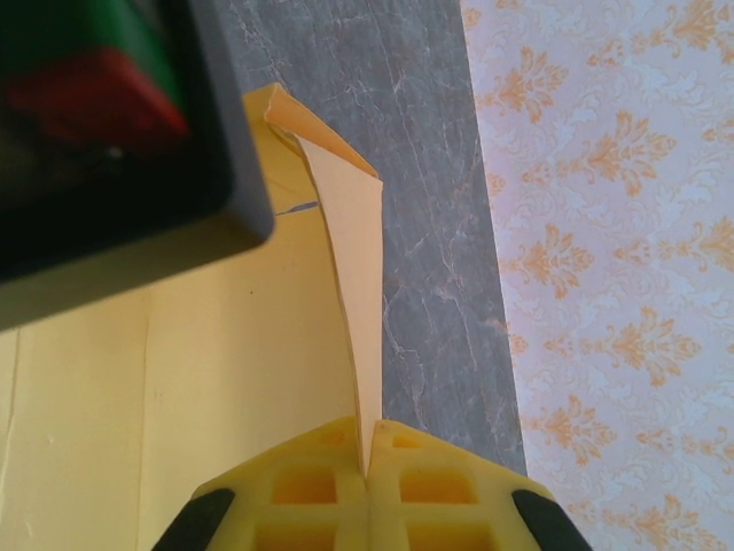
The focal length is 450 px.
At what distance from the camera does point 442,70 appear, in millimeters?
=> 330 mm or so.
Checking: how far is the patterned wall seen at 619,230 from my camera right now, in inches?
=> That's 13.0 in.
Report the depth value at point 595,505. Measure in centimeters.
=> 36.9 cm or so.
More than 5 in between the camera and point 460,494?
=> No.
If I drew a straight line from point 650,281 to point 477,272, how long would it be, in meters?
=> Looks like 0.123 m.
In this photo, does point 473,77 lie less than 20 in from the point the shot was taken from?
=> Yes.
